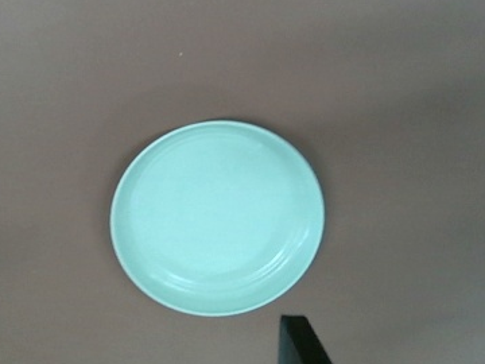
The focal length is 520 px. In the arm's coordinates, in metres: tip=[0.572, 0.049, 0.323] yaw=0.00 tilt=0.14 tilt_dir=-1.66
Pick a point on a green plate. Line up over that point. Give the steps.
Green plate: pixel (218, 217)
Spot straight below the gripper: (155, 112)
Error right in the picture ≈ 0.060 m
Error up in the picture ≈ -0.104 m
Picture right, in the arm's axes = (cos(yaw), sin(yaw)) = (cos(0.00), sin(0.00)) = (1.000, 0.000)
Picture up, in the arm's axes = (-sin(yaw), cos(yaw)) = (0.000, 1.000)
Move = error right * picture right + error up * picture up = 0.060 * (1.000, 0.000) + (-0.104) * (0.000, 1.000) = (0.060, -0.104) m
Target = tip + move = (0.572, 0.049) + (0.060, -0.104) = (0.632, -0.055) m
Distance to move = sqrt(0.060^2 + (-0.104)^2) = 0.120 m
Lined up before moving (within 0.02 m)? 0.120 >= 0.02, so no
